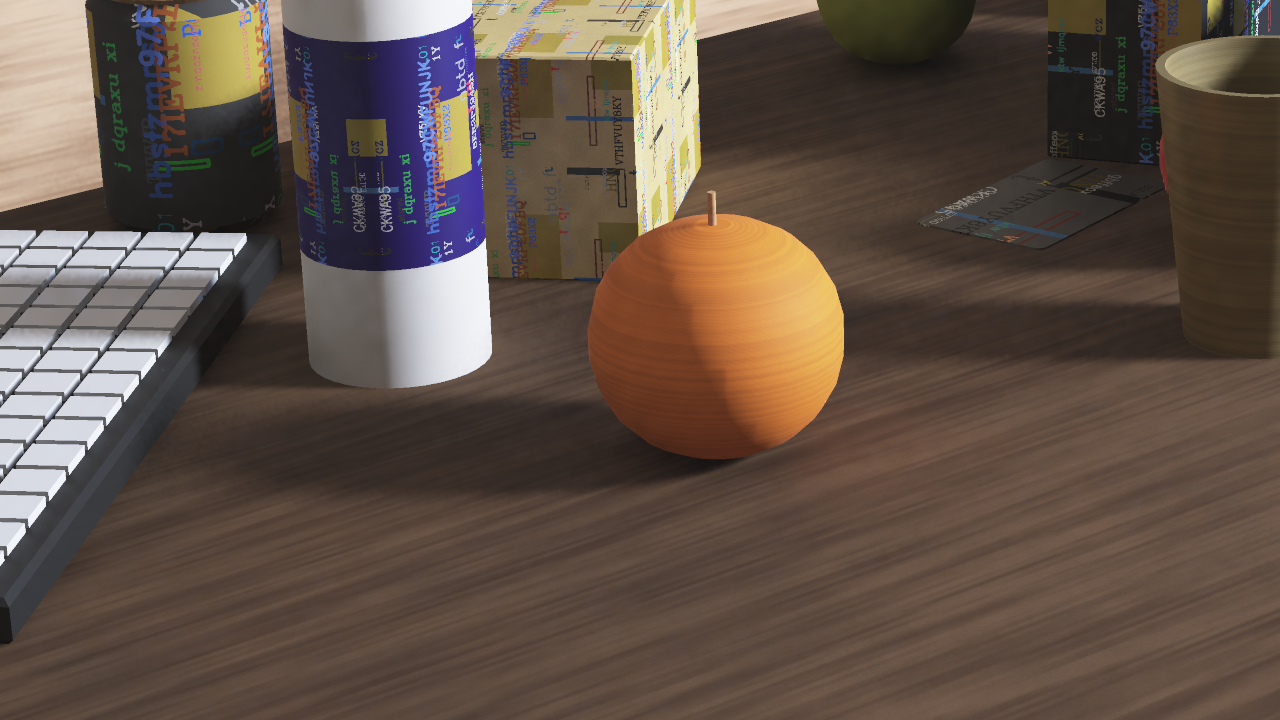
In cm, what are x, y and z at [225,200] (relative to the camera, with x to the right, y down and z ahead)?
(-14.8, -5.7, 126.1)

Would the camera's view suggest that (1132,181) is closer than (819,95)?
Yes

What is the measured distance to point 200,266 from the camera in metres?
1.191

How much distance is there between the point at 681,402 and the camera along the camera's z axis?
1027mm

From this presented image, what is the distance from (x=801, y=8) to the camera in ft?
6.467

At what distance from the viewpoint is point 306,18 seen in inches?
42.89

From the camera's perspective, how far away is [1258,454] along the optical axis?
41.27 inches

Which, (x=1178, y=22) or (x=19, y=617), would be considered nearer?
(x=19, y=617)

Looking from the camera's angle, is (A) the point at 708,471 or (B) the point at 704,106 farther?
(B) the point at 704,106

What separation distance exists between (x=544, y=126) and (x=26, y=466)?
244 millimetres

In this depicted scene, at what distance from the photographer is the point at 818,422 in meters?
1.085

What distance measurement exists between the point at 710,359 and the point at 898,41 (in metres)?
0.420

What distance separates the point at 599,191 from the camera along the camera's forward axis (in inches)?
47.19

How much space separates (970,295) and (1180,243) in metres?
0.088

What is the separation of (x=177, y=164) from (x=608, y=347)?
273mm

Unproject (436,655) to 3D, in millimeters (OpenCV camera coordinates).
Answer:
(-55, 79, 943)

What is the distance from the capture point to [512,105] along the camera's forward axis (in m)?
1.193
